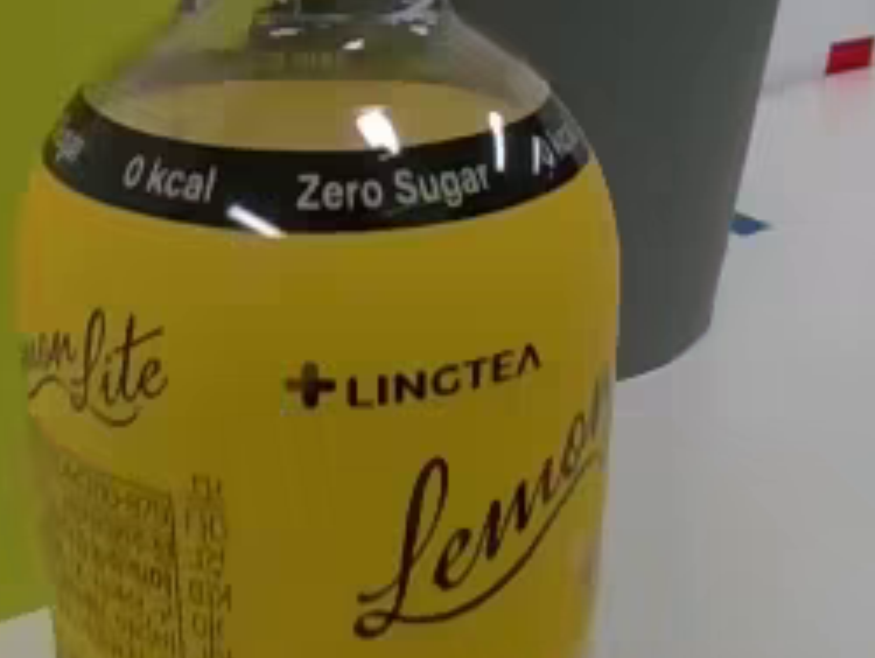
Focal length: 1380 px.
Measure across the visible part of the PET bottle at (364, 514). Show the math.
Actual size ≈ 5.7 cm
Edge pixels: (40, 514), (603, 514)
Size in the image = 603 − 40 = 563 px
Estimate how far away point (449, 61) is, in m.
0.125
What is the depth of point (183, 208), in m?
0.116
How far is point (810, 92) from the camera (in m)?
0.734
